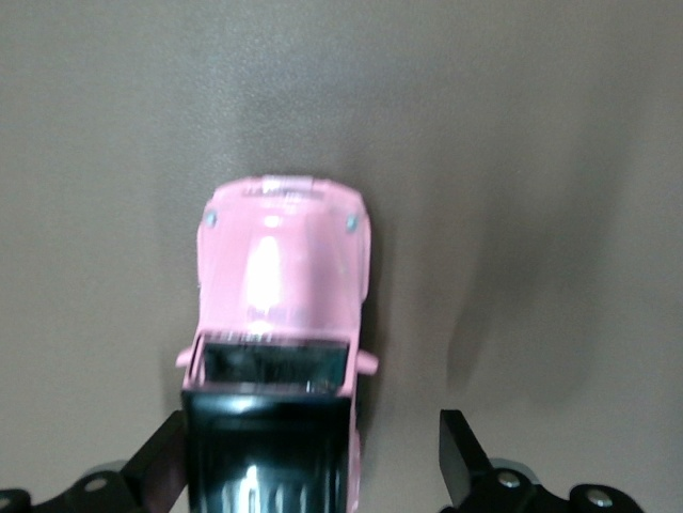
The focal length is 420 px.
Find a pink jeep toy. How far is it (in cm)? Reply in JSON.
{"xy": [273, 360], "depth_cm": 12.4}
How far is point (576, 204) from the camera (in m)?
0.140
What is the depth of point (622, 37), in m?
0.128
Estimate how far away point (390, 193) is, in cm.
14.0
